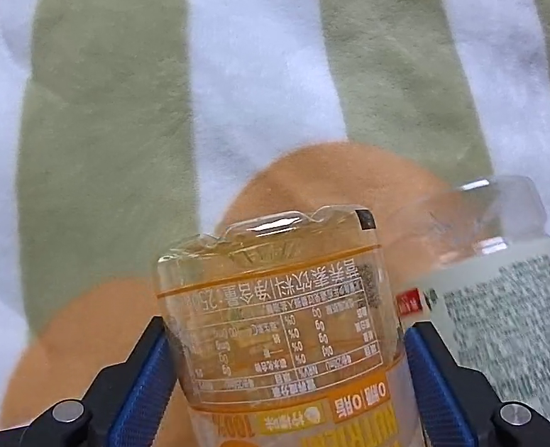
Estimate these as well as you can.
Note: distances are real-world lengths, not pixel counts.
The direct distance between the spot at pixel (113, 47) and the spot at pixel (546, 52) works out to 229 millimetres.
The camera sees the spot at pixel (381, 318) at a depth of 100 millimetres.
The z-distance from the camera to the spot at pixel (259, 116) is 174 millimetres.
The distance from the camera to the spot at pixel (546, 52) is 203 millimetres.
The straight-line distance between the spot at pixel (259, 116) and the spot at pixel (30, 265) is 108 millimetres.
In the real scene, the spot at pixel (468, 387) and the spot at pixel (58, 326) are separated by 135 millimetres, point to point.
The camera is separated from the spot at pixel (468, 387) by 81 millimetres.
